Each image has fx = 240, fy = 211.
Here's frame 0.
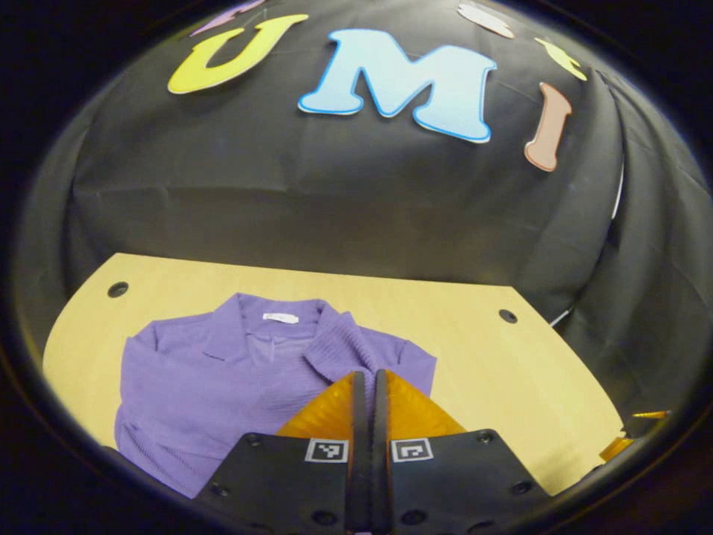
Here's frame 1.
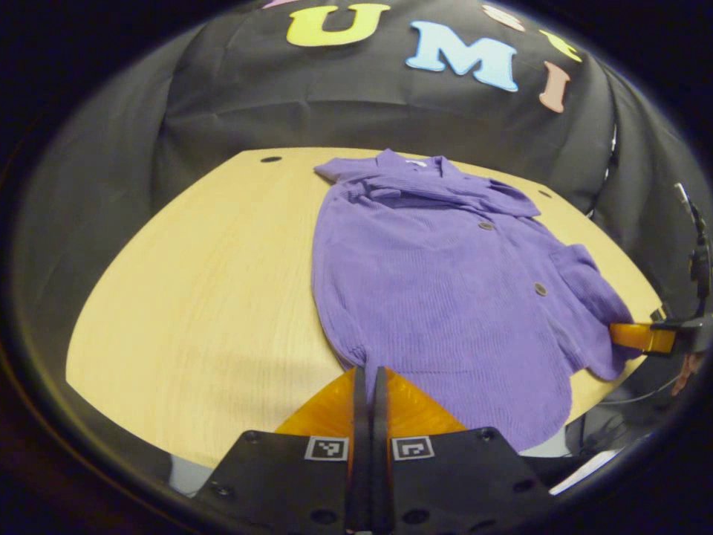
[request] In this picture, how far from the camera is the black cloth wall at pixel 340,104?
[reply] 0.553 metres
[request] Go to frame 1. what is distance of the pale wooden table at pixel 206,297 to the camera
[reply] 0.188 metres
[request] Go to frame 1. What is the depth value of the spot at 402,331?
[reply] 0.175 metres
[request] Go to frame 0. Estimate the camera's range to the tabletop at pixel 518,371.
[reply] 0.290 metres
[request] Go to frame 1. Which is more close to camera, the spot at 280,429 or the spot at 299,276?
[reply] the spot at 280,429
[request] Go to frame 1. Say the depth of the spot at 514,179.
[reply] 0.633 metres
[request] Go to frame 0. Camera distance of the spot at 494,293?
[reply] 0.528 metres
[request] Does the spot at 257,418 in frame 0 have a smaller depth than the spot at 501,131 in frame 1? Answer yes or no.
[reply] yes
